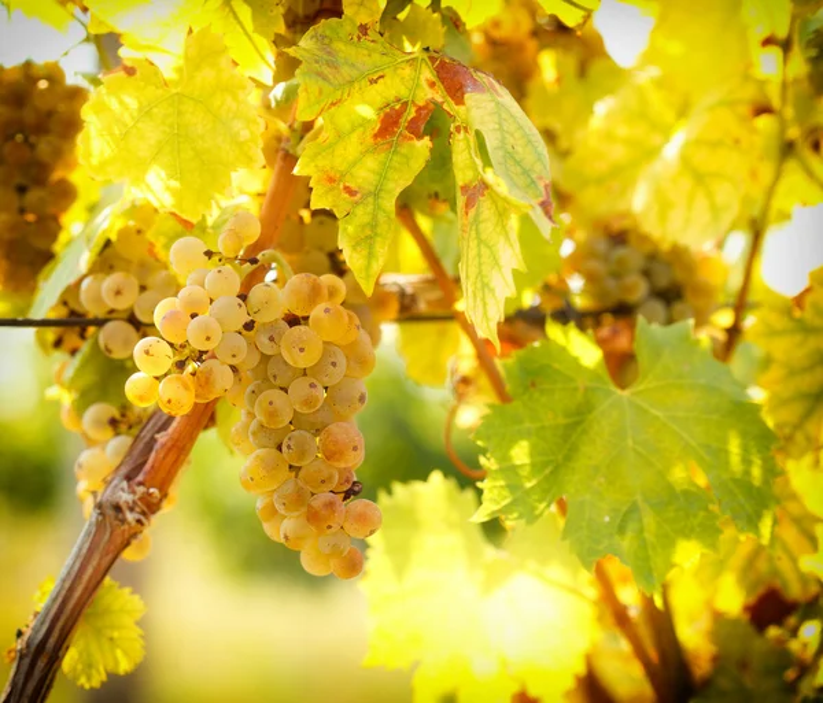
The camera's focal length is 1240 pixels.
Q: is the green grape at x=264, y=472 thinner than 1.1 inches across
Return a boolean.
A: true
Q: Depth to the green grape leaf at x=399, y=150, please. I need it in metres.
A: 0.373 metres.
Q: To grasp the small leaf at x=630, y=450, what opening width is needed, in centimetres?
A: Just about 11.1 centimetres.
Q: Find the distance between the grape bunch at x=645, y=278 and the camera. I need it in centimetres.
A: Approximately 60.1 centimetres.
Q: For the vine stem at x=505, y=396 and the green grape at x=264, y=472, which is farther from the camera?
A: The vine stem, by depth.
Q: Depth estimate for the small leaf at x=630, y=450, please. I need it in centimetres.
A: It's about 46.5 centimetres away.
